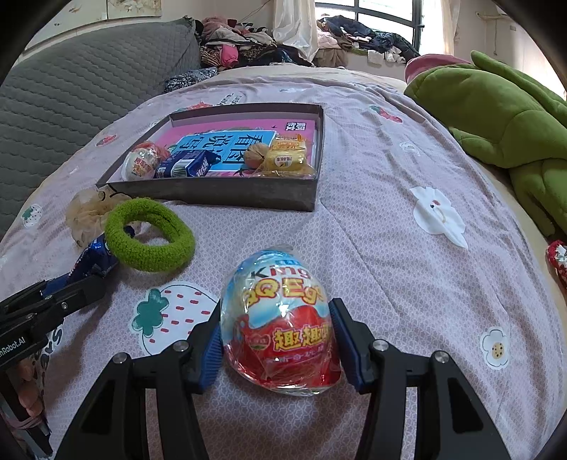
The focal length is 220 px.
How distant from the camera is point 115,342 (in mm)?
110

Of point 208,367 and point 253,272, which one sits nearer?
point 208,367

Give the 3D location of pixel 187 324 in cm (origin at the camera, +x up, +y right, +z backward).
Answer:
(-4.9, -6.0, -12.4)

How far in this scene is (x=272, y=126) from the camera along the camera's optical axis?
0.31 metres

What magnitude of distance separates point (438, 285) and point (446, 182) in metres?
0.18

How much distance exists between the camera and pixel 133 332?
0.12 m

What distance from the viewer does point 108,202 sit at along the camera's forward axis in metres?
0.17

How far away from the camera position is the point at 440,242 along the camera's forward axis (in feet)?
0.52

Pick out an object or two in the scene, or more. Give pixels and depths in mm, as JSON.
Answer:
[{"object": "grey shallow box", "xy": [227, 193], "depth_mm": 198}, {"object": "foil-wrapped toy egg", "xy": [280, 322], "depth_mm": 76}]

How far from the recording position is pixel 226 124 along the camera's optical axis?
328 mm

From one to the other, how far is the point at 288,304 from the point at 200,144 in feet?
0.99

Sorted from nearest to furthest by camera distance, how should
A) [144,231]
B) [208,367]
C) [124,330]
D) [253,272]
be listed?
[208,367] → [253,272] → [124,330] → [144,231]

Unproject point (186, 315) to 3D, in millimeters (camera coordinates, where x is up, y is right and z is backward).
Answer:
(-45, -62, -129)

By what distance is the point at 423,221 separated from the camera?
0.18m

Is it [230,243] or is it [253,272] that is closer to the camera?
[253,272]

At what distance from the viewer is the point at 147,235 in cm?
17.8

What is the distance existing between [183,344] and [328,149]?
0.28 meters

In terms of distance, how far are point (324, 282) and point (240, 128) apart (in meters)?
0.29
